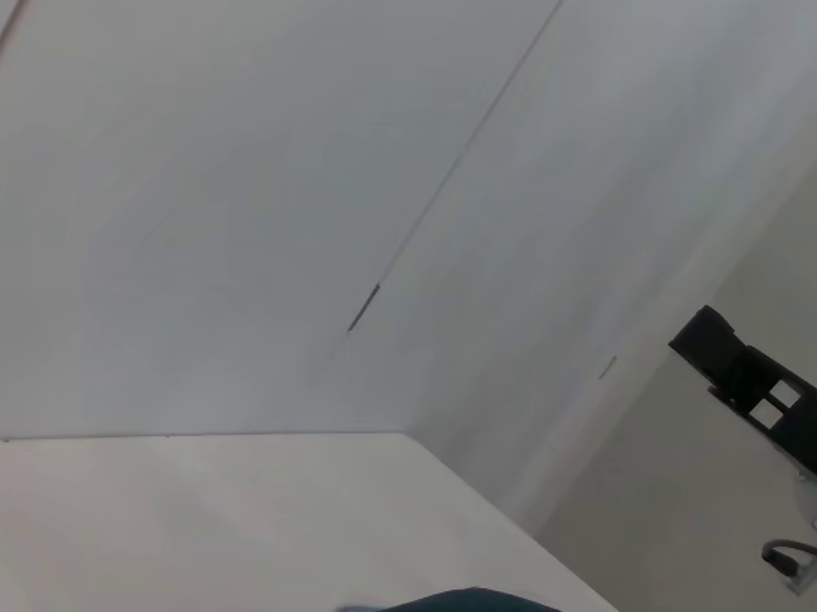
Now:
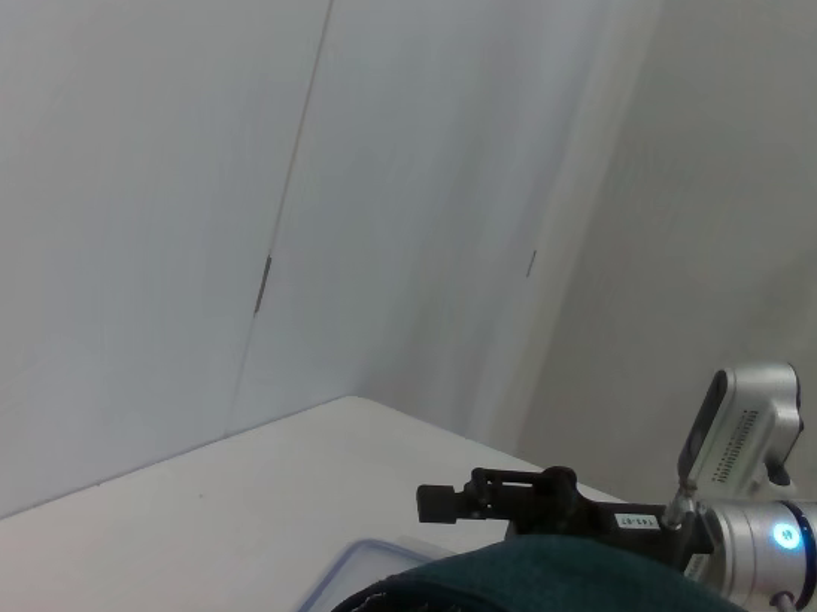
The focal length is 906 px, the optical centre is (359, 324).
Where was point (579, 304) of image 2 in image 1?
[640, 420]
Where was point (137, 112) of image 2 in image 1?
[317, 127]
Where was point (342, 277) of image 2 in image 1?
[434, 323]
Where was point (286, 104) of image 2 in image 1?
[441, 156]
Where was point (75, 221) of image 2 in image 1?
[234, 203]
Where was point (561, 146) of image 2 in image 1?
[673, 267]
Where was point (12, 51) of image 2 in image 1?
[239, 49]
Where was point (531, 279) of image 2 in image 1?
[603, 381]
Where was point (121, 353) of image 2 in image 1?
[228, 328]
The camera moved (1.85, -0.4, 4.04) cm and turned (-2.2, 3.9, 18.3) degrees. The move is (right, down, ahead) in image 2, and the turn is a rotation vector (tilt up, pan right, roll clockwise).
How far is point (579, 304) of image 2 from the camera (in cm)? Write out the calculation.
Same point in image 1: (640, 420)
Lens distortion: small
Without the rotation = (640, 420) rotated by (2.2, -3.9, -18.3) degrees = (584, 303)
Parallax in x = 584 − 579 = 5 px, too small to triangulate
Estimated depth ≈ 167.5 cm
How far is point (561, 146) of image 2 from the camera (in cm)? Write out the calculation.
Same point in image 1: (673, 267)
Lens distortion: small
Without the rotation = (673, 267) rotated by (2.2, -3.9, -18.3) degrees = (569, 149)
Parallax in x = 569 − 561 = 8 px, too small to triangulate
Estimated depth ≈ 126.9 cm
